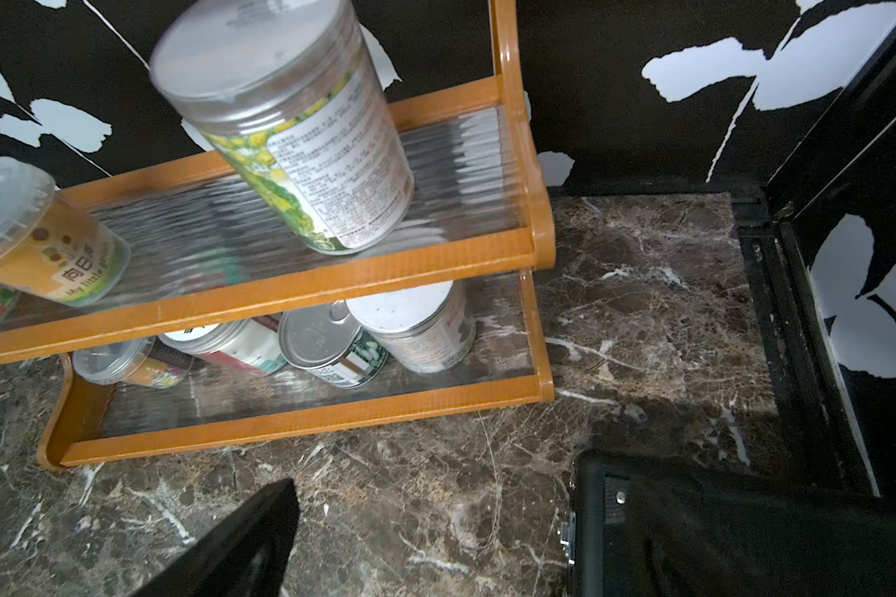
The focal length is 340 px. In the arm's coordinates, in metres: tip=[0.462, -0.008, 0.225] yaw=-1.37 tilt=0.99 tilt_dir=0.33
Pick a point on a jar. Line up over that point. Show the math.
Jar: pixel (259, 65)
Spot straight below the gripper: (506, 504)
Error right in the image ≈ -0.065 m
Error up in the image ≈ 0.127 m
Image right, in the arm's axes = (cos(yaw), sin(yaw)) = (cos(-1.37), sin(-1.37)) = (0.199, -0.980)
Image up, in the arm's axes = (-sin(yaw), cos(yaw)) = (0.980, 0.199)
Move = error right × image right + error up × image up = -0.065 × (0.199, -0.980) + 0.127 × (0.980, 0.199) = (0.112, 0.089) m
New position = tip + move = (0.462, -0.008) + (0.112, 0.089) = (0.574, 0.081) m
Length of the move = √(0.112² + 0.089²) = 0.143 m
Lined up already (within 0.02 m)? 0.143 ≥ 0.02, so no
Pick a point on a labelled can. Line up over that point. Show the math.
Labelled can: pixel (326, 344)
Spot straight below the gripper: (506, 504)
Error right in the image ≈ -0.131 m
Error up in the image ≈ 0.102 m
Image right, in the arm's axes = (cos(yaw), sin(yaw)) = (cos(-1.37), sin(-1.37)) = (0.199, -0.980)
Image up, in the arm's axes = (-sin(yaw), cos(yaw)) = (0.980, 0.199)
Move = error right × image right + error up × image up = -0.131 × (0.199, -0.980) + 0.102 × (0.980, 0.199) = (0.074, 0.149) m
New position = tip + move = (0.462, -0.008) + (0.074, 0.149) = (0.536, 0.141) m
Length of the move = √(0.074² + 0.149²) = 0.166 m
Lined up already (within 0.02 m)? 0.166 ≥ 0.02, so no
